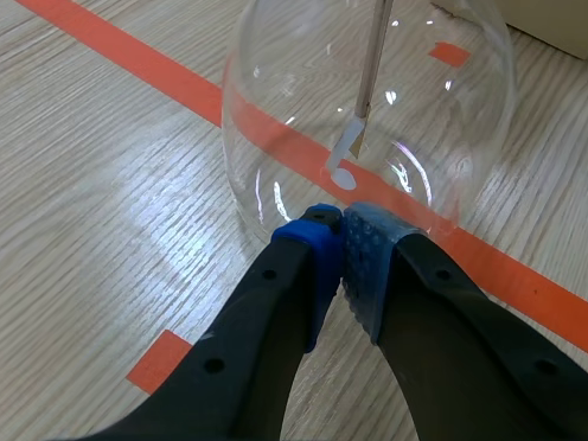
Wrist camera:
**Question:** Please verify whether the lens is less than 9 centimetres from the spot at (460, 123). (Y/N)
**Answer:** N

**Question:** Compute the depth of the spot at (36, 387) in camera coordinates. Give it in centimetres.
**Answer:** Roughly 15.1 centimetres from the viewpoint.

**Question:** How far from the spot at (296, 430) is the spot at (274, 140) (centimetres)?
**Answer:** Around 11.6 centimetres.

